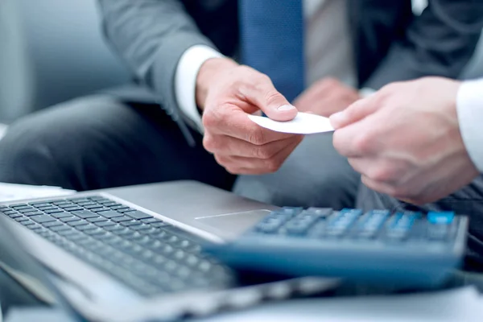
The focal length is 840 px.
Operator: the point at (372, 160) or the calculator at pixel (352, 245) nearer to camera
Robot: calculator at pixel (352, 245)
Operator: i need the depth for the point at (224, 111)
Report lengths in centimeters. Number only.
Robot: 78.2
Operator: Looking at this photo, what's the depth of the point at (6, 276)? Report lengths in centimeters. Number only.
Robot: 62.4
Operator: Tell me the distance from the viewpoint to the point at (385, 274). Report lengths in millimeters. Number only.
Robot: 536
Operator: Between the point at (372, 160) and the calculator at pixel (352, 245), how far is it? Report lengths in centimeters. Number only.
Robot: 13.8
